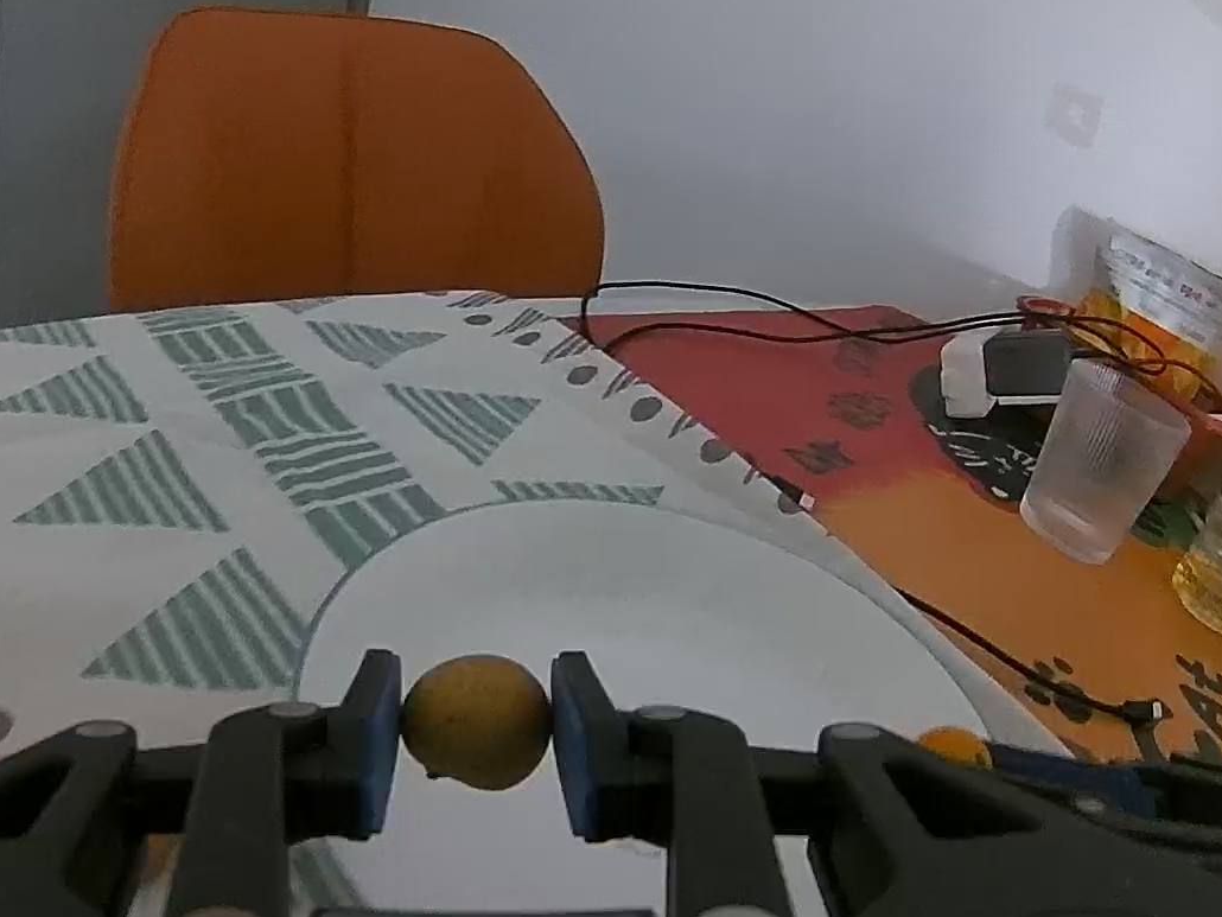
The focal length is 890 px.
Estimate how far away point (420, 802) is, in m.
0.212
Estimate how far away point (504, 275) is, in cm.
83.0
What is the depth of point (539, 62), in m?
1.251
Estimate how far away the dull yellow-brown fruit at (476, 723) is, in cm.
13.9
